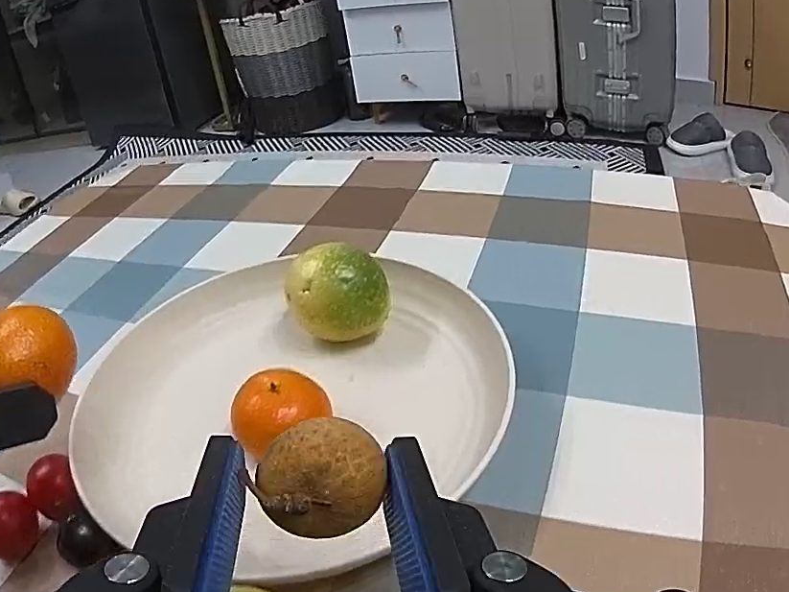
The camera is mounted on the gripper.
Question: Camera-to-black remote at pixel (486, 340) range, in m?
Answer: There isn't a black remote in this view.

